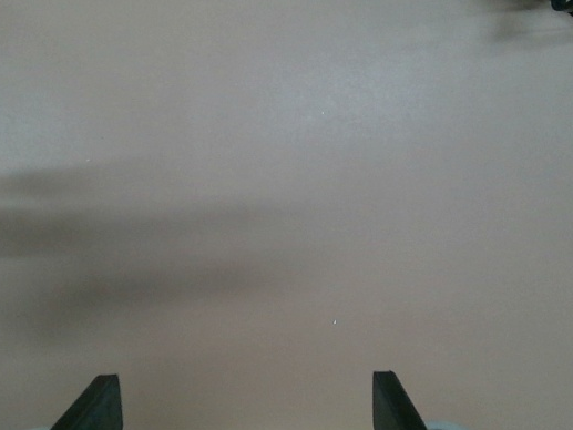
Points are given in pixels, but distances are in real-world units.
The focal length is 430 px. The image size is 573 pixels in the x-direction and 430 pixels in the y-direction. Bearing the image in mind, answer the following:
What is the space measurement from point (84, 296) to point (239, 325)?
0.807 ft

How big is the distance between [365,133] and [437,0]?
7.83 inches

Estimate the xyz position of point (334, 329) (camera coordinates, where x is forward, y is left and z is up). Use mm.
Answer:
(663, -73, -178)

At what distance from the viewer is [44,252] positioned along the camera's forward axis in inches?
25.36

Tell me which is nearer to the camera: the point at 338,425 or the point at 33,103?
the point at 33,103

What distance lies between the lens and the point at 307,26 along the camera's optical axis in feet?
1.94

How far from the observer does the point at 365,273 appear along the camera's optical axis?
2.127 feet

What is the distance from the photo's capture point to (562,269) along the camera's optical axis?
64.6 cm

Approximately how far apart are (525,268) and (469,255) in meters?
0.09

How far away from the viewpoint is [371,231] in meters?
0.64

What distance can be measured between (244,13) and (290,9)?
6.4 cm

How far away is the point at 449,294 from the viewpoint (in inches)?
25.71

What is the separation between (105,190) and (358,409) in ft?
1.72

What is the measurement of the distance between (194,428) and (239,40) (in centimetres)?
60.7

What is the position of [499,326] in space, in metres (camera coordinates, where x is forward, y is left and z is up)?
(0.661, -0.328, -0.172)

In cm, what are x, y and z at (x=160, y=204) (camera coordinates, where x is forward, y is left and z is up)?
(63.2, 18.8, 1.5)

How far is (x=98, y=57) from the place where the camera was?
59.7 centimetres

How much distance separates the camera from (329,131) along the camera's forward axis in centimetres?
61.4

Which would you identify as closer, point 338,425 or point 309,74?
point 309,74

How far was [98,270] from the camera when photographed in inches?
25.54
